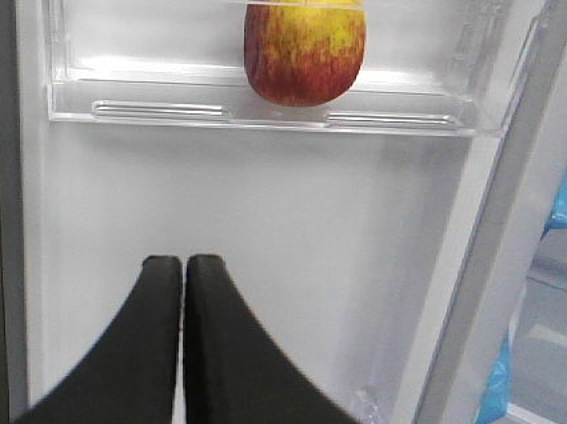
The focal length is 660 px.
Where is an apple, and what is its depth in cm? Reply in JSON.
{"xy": [303, 39], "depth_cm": 34.5}
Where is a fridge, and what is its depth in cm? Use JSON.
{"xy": [375, 216], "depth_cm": 48.3}
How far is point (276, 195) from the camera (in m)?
0.472
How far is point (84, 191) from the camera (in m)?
0.447
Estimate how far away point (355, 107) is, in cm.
39.8
